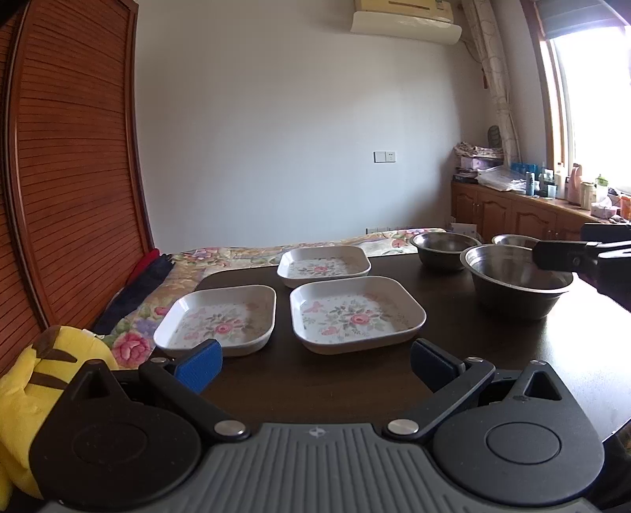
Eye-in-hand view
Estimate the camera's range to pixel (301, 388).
0.8 feet

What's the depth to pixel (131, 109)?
3.1 feet

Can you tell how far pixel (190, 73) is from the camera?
5.5 feet

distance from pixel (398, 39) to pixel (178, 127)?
6.1 feet

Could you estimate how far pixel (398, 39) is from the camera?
5.6 feet

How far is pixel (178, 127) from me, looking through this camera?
6.0 feet

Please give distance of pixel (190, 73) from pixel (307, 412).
7.9 feet

